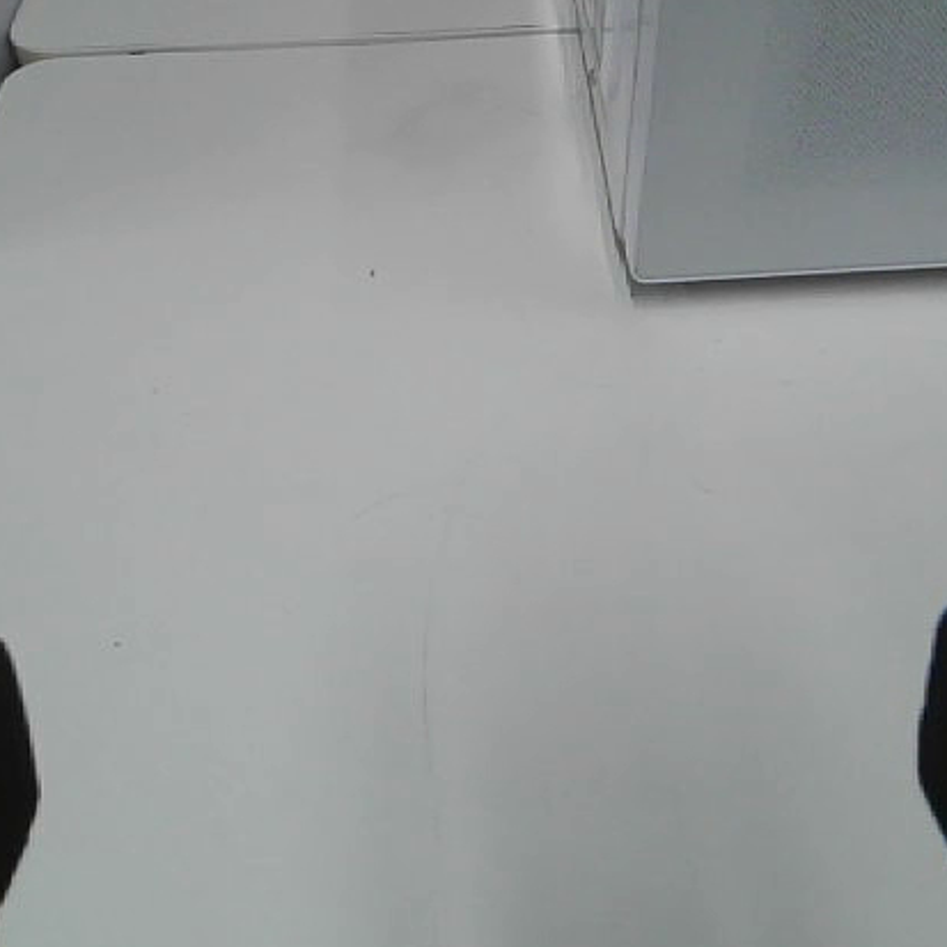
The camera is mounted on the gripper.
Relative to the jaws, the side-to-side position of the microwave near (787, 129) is 0.131 metres right.
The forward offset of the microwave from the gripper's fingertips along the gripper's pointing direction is 0.381 metres.
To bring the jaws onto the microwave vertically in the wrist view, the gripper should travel 0.046 metres up.
